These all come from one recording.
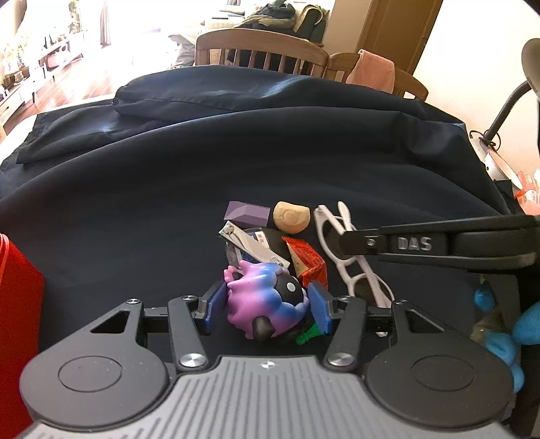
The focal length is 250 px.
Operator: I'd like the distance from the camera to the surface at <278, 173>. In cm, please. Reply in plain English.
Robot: It's about 25.5 centimetres away.
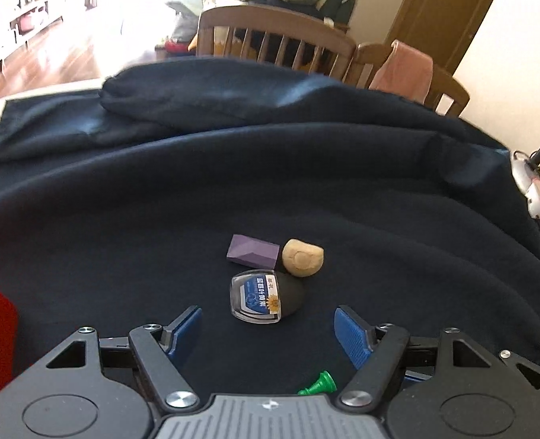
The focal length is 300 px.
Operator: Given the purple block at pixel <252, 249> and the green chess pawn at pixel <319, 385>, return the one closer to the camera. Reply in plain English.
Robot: The green chess pawn is closer to the camera.
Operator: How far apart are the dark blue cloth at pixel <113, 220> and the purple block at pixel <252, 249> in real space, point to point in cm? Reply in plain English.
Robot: That's roughly 11.4 centimetres.
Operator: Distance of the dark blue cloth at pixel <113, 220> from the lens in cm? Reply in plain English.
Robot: Maybe 21.4 centimetres.
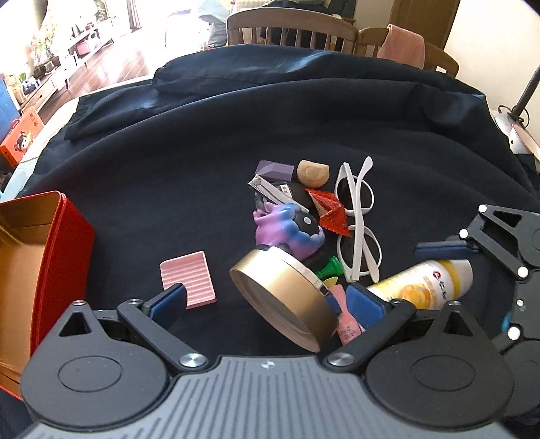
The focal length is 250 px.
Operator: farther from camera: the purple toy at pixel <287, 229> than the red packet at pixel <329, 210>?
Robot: no
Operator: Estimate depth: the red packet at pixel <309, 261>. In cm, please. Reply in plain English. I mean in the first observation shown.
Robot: 18.7 centimetres.
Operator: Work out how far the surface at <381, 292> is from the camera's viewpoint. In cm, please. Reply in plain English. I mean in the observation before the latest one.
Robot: Its depth is about 23.3 centimetres.
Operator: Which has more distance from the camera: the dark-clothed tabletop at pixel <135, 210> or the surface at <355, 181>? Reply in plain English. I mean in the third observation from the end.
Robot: It's the surface at <355, 181>.
